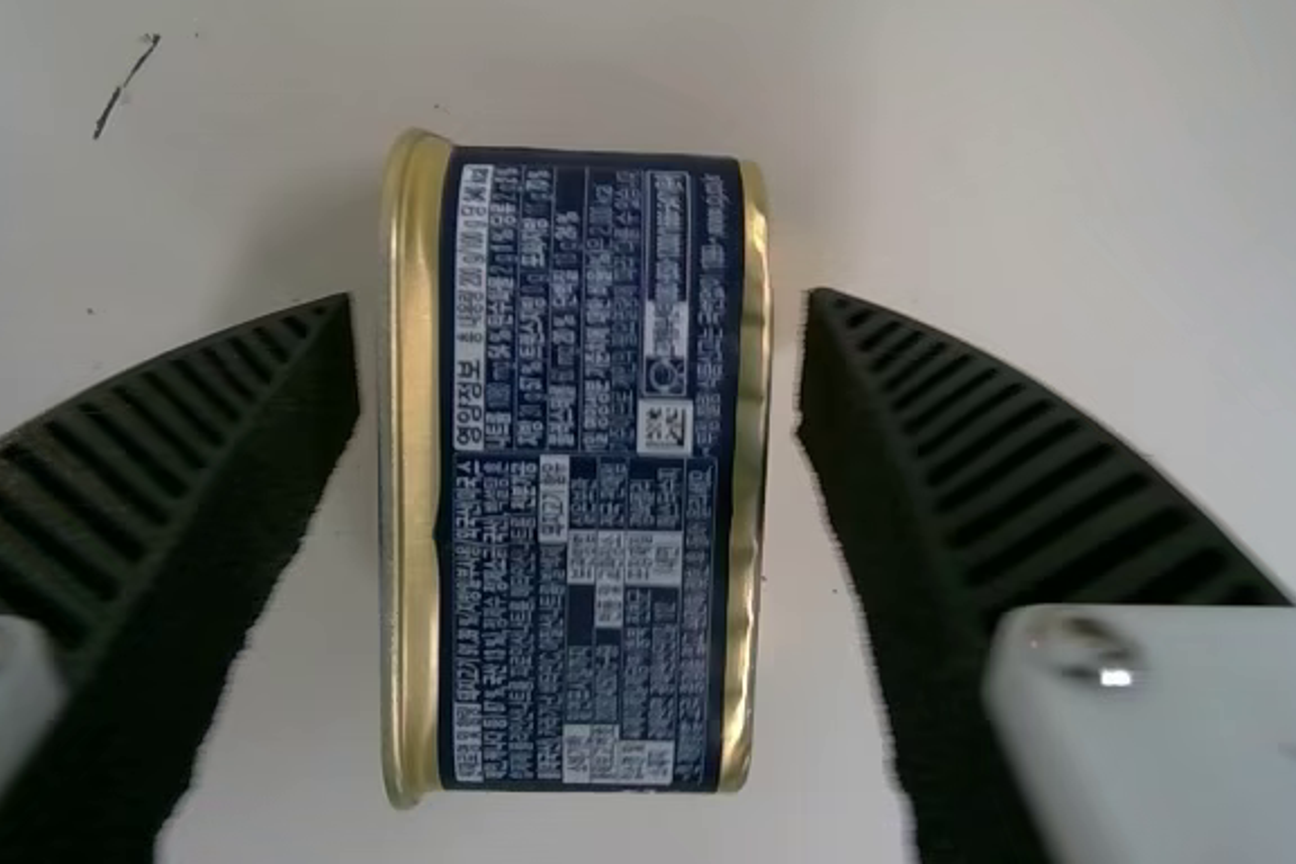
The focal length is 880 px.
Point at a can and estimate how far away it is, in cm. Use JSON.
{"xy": [586, 505], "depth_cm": 12.0}
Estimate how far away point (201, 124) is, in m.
0.17
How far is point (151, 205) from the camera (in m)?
0.17
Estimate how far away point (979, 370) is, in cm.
10.8
